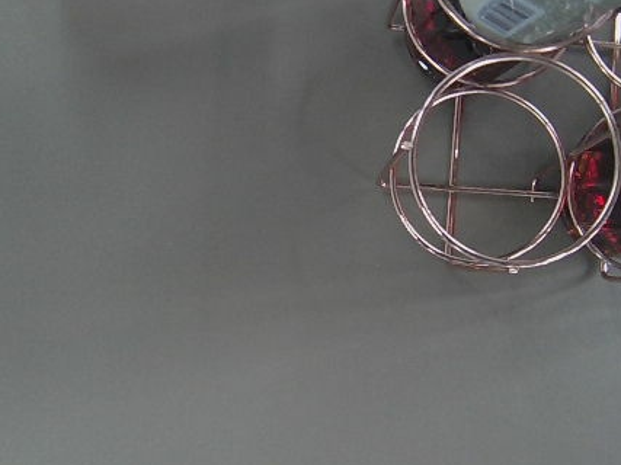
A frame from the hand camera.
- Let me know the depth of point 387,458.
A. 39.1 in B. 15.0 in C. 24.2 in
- B
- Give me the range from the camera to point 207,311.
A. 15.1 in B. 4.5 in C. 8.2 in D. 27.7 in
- A
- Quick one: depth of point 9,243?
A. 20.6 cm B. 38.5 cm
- B
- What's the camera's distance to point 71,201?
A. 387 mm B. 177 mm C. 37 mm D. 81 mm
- A
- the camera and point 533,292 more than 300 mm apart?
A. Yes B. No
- A
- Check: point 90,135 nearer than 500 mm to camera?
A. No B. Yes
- B
